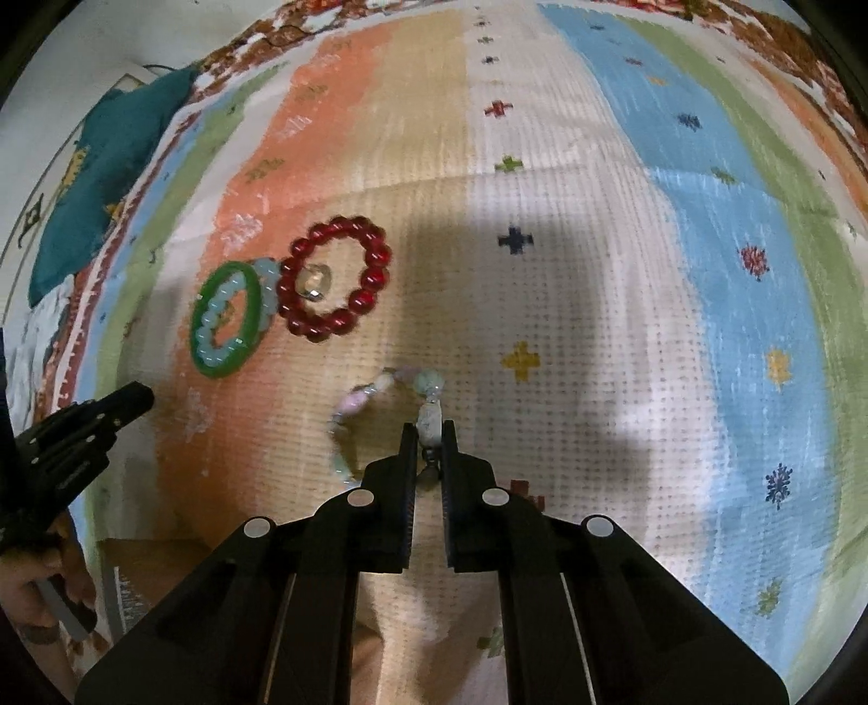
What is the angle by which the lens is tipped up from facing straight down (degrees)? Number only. 22
